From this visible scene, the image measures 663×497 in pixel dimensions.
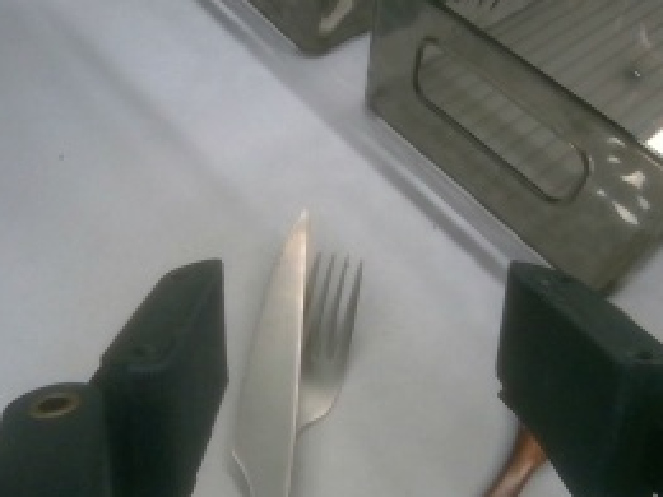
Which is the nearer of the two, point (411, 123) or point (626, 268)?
point (626, 268)

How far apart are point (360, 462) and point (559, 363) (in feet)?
0.419

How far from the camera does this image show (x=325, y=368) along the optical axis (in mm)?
209

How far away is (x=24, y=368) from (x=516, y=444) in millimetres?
185

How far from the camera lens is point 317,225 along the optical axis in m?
0.247

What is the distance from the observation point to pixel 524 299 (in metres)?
0.093

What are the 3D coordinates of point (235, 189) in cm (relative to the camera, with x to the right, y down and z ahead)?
(-4.4, -2.7, 25.6)

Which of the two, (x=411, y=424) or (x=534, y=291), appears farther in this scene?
(x=411, y=424)

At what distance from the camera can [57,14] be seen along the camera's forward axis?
0.321 m

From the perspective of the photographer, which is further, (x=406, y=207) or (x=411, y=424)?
(x=406, y=207)

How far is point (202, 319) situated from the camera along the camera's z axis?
0.085m

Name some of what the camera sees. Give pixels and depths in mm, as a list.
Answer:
- shiny steel knife (274, 388): 190 mm

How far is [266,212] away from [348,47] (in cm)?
12.0

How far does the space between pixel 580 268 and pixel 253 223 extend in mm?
137

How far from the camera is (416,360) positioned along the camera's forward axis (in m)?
0.215

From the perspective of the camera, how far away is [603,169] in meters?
0.188

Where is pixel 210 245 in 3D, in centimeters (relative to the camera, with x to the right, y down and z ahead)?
(-5.3, -0.1, 23.9)

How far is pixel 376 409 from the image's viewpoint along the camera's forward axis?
204 mm
